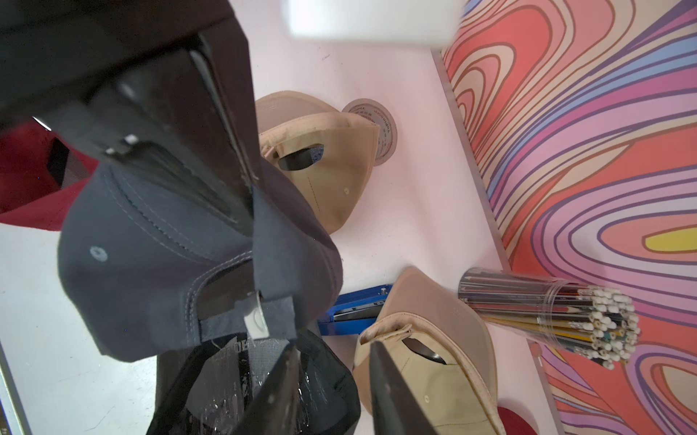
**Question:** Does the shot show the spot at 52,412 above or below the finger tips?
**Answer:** Below

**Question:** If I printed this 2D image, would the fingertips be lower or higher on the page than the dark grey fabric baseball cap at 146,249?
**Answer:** Lower

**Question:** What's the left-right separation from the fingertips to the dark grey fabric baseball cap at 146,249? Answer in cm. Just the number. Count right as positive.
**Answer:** -10.3

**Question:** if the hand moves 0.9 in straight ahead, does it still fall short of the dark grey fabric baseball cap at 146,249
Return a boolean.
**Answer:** True

